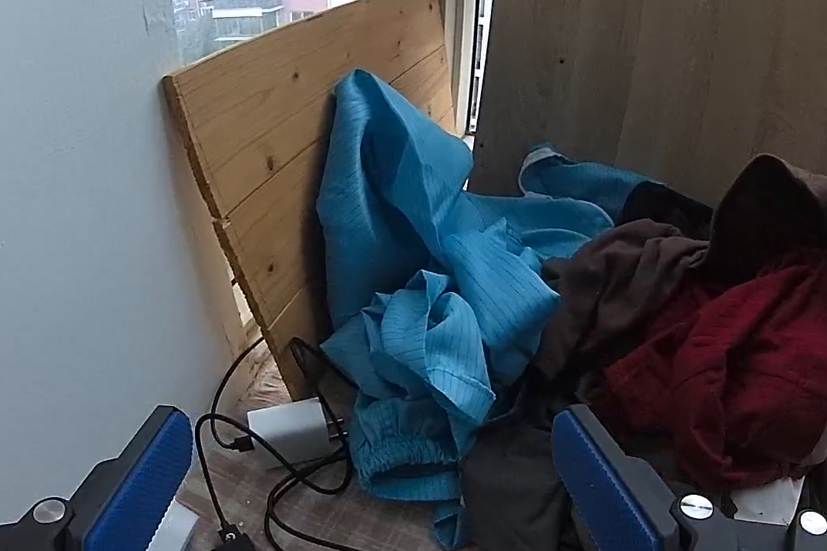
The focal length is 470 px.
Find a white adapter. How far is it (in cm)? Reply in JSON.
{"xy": [294, 428], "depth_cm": 30.6}
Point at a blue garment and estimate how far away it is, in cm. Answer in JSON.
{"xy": [440, 303], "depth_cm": 26.6}
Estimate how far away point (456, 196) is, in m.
0.351
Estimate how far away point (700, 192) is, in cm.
44.9
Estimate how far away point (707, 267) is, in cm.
28.4
